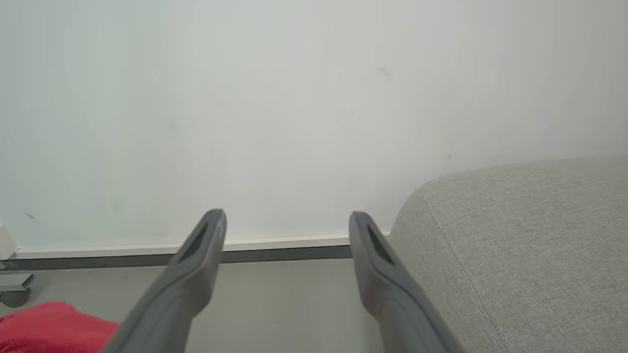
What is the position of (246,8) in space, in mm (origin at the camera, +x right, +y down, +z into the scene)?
(-118, -288, 550)

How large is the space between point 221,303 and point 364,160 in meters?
0.451

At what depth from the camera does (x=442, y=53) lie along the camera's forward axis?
578 mm

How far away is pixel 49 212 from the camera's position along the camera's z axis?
746 millimetres

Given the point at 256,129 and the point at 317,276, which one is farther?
the point at 317,276

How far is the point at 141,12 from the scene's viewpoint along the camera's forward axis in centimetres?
55.3

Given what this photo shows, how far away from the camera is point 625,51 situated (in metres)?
0.567

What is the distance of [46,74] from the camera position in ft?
1.961

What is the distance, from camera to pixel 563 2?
0.539m

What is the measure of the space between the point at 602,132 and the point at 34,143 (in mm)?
1194

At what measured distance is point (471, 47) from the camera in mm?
573

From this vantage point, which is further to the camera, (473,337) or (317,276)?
(317,276)

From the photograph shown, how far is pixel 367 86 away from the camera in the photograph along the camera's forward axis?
23.83 inches

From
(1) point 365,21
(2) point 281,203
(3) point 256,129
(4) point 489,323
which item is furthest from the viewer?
(2) point 281,203

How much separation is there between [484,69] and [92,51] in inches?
28.54

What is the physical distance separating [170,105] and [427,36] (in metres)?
0.495

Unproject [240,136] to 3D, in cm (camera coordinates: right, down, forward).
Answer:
(-15.5, -8.3, 65.2)

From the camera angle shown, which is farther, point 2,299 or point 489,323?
point 2,299

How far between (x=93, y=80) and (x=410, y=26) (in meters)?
0.605

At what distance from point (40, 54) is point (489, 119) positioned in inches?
34.70

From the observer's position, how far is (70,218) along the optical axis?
75.4 cm

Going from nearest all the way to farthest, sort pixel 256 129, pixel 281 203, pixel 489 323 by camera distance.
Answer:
pixel 489 323, pixel 256 129, pixel 281 203

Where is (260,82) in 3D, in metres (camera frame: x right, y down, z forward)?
(-0.103, -0.177, 0.604)
